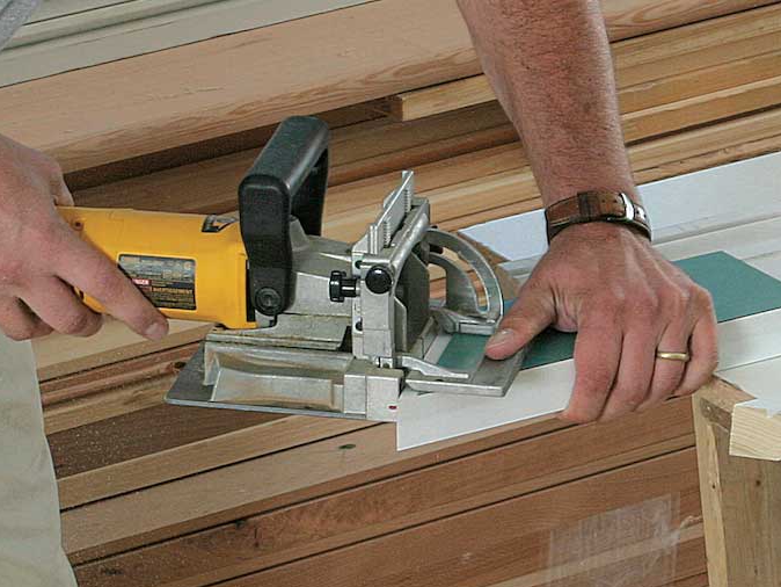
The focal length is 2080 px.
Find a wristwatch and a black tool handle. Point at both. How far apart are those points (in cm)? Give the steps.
Wristwatch: at (597, 212), depth ≈ 143.6 cm
Black tool handle: at (280, 203), depth ≈ 124.9 cm
Offset across the image ≈ 20.7 cm
Depth offset = 143.6 − 124.9 = 18.7 cm
Distance = √(offset across the image² + depth offset²) = √(20.7² + 18.7²) = 27.9 cm
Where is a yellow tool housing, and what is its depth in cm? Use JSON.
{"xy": [165, 261], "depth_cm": 131.1}
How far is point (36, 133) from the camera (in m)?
1.74
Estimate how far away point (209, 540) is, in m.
1.93
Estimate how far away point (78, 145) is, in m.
1.74
